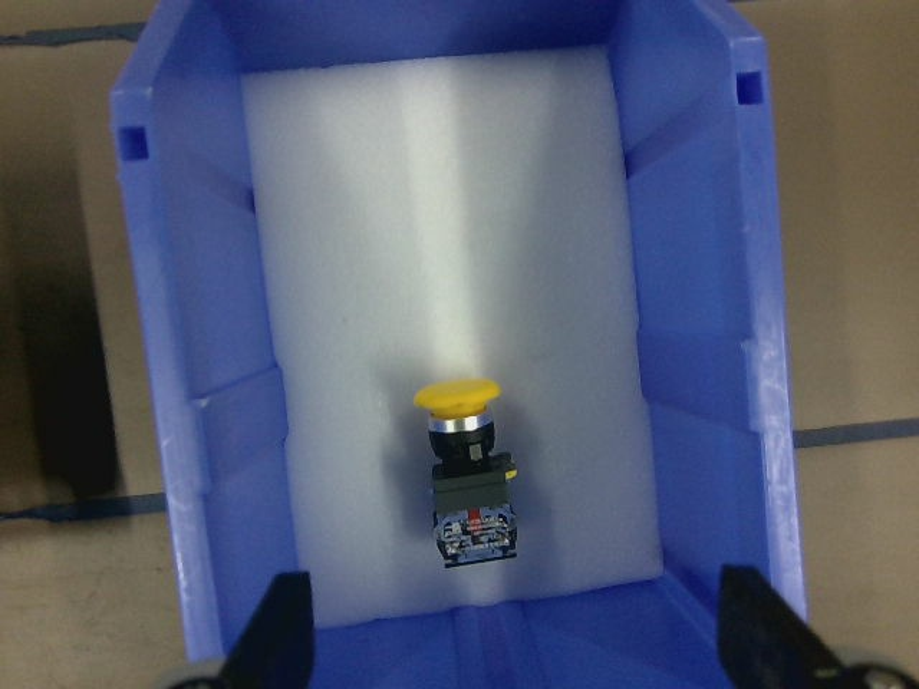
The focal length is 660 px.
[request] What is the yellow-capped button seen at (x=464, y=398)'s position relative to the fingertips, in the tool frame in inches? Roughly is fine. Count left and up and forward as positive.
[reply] +0, +1, +5
